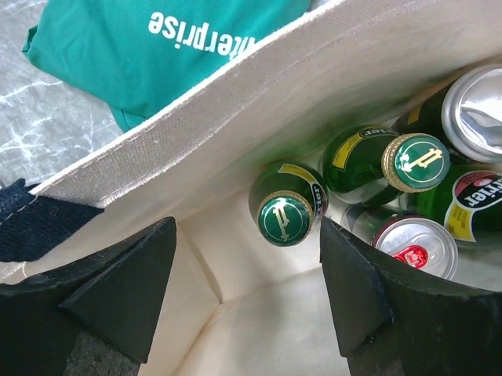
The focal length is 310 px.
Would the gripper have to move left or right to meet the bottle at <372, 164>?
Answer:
Right.
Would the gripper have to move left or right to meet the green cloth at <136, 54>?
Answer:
Left.
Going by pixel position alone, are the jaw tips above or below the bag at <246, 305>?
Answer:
Above.
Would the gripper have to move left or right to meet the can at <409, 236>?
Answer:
Right.
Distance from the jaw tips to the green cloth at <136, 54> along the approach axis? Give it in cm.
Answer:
21 centimeters.
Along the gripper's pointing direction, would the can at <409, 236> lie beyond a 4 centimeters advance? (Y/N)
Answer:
N.
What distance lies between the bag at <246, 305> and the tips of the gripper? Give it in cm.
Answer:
19 centimeters.
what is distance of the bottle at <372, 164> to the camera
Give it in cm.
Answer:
19 centimeters.
